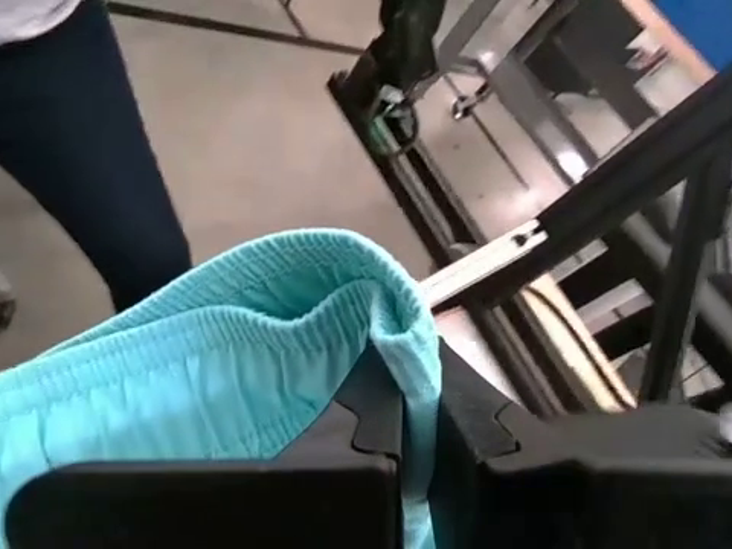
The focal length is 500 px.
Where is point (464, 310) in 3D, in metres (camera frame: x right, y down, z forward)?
(0.087, 0.032, 0.445)

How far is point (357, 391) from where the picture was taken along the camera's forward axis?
0.08 m

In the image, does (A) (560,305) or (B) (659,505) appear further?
(A) (560,305)

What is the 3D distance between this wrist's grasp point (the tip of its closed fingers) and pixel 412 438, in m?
0.03

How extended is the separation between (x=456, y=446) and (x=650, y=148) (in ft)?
1.10

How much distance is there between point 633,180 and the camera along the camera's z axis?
0.34 meters

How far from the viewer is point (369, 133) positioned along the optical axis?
0.50 m

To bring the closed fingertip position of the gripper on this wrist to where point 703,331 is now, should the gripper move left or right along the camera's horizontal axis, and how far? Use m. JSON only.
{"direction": "right", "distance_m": 0.447}

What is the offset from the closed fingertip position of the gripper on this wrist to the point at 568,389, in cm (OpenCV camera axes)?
(17.8, 8.8, 34.9)

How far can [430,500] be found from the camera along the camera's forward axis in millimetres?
84

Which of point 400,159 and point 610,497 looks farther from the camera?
point 400,159

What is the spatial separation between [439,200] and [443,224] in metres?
0.04

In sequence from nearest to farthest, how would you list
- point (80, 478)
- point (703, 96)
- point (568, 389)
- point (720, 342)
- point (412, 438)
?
point (80, 478), point (412, 438), point (703, 96), point (568, 389), point (720, 342)

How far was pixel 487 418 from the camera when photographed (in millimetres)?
69

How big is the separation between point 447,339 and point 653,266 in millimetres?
402

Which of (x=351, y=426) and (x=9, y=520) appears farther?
(x=351, y=426)

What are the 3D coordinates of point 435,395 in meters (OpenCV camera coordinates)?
(0.011, 0.019, 0.079)

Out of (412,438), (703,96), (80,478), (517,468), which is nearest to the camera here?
(80,478)

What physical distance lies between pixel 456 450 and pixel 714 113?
1.099 ft

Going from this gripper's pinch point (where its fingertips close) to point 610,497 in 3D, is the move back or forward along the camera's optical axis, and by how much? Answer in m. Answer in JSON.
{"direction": "back", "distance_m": 0.074}

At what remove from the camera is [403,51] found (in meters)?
0.47

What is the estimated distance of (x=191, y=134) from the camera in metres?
1.45

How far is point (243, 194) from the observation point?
1.44 m

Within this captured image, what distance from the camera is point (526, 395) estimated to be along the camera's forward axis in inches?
17.00

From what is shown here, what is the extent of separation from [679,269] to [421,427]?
0.33 m

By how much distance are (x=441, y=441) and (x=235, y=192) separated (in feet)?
4.69

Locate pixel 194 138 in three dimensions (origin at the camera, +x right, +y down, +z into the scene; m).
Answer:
(-0.507, -0.402, 1.447)
